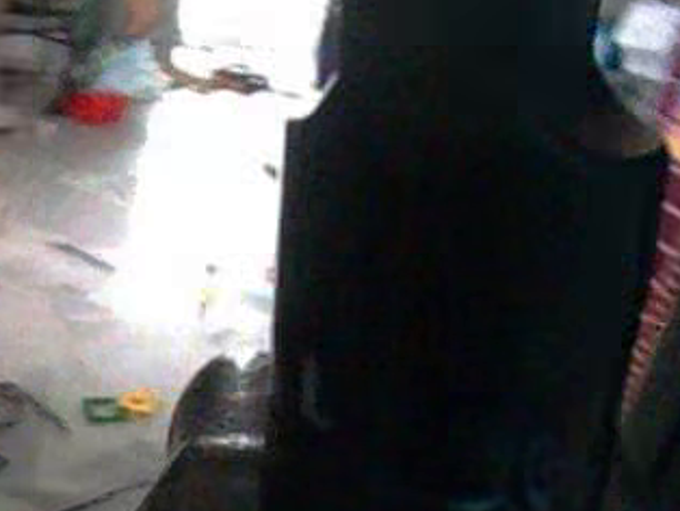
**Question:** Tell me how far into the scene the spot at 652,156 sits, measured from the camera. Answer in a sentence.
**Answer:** The spot at 652,156 lies at roughly 6 centimetres from the camera.

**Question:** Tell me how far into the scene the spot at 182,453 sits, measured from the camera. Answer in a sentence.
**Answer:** The spot at 182,453 lies at roughly 7 centimetres from the camera.

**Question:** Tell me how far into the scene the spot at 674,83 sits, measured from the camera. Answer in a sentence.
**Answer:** The spot at 674,83 lies at roughly 113 centimetres from the camera.

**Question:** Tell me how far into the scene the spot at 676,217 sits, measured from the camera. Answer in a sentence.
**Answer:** The spot at 676,217 lies at roughly 109 centimetres from the camera.

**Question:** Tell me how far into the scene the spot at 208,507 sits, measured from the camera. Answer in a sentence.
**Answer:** The spot at 208,507 lies at roughly 6 centimetres from the camera.

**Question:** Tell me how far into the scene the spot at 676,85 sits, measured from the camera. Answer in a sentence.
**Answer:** The spot at 676,85 lies at roughly 113 centimetres from the camera.

